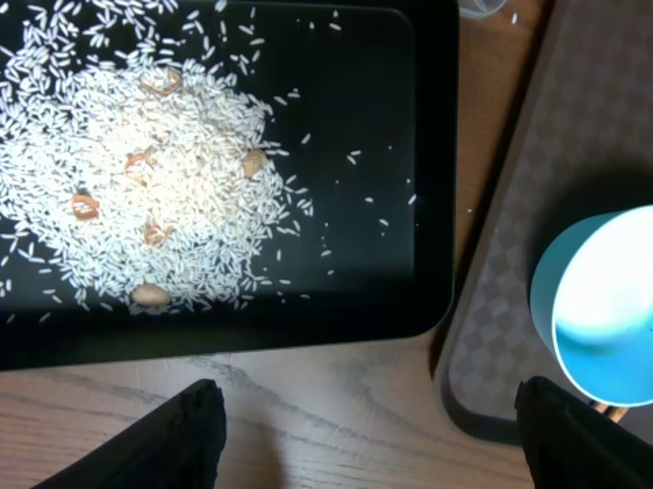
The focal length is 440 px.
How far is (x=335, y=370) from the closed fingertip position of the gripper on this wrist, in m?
0.187

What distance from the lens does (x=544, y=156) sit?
0.853 ft

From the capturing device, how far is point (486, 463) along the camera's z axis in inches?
11.73

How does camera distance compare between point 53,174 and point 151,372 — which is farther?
point 151,372

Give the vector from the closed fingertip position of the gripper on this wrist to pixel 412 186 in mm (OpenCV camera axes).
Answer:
(43, -68, 162)

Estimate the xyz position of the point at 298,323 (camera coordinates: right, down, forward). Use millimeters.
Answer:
(-15, 45, 255)

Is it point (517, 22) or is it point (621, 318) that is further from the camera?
point (621, 318)

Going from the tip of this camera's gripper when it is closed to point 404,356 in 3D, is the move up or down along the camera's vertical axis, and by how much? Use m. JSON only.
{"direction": "down", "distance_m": 0.038}

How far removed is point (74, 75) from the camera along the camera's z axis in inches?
9.14

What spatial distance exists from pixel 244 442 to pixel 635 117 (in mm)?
320

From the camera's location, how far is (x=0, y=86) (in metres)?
0.231

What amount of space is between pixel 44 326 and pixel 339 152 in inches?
7.32

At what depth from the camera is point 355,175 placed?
25.3 centimetres

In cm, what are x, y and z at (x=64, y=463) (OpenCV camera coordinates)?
(-15.0, 12.7, 26.8)

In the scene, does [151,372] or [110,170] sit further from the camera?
[151,372]

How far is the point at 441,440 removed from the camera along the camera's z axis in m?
0.292

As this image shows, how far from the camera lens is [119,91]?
23.5cm

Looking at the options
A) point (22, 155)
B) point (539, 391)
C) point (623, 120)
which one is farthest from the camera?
point (623, 120)

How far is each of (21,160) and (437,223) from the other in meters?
0.218

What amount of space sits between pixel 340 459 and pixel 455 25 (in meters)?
0.265

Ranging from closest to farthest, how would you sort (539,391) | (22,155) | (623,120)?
(539,391), (22,155), (623,120)

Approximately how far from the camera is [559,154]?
26.1 cm

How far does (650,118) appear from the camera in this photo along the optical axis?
0.860 feet

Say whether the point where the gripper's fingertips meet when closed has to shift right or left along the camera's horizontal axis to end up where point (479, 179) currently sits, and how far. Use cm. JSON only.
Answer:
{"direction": "right", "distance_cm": 8.5}

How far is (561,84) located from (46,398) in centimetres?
34.9

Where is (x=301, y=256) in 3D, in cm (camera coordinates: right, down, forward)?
(-1.4, 0.7, 25.8)

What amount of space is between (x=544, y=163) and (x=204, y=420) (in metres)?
0.248
